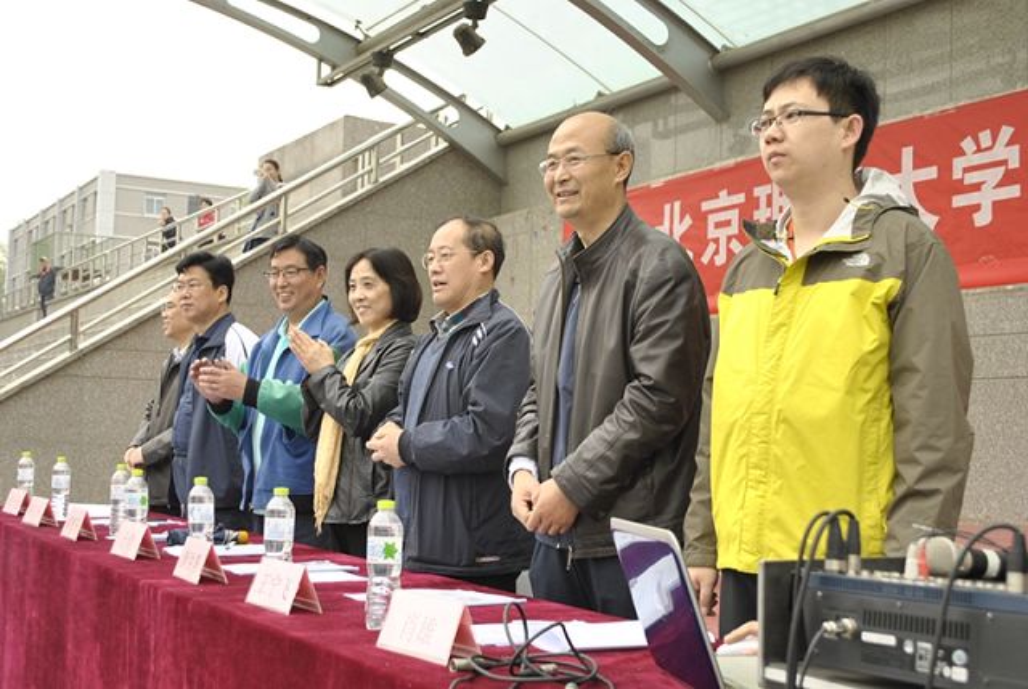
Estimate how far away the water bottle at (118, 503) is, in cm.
419.9
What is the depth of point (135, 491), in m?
3.838
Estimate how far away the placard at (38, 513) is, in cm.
463.5
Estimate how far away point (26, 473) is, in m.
4.928
